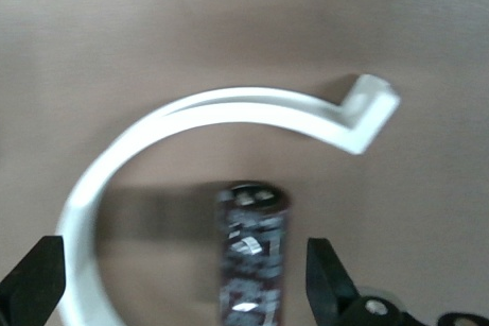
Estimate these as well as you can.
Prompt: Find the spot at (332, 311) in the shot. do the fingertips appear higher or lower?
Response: The fingertips are higher in the shot.

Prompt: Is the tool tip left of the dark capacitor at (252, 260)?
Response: yes

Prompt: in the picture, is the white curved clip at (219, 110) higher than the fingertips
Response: Yes.

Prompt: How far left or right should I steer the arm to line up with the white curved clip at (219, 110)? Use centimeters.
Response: Roughly 1.3 centimeters to the right for the white curved clip at (219, 110).

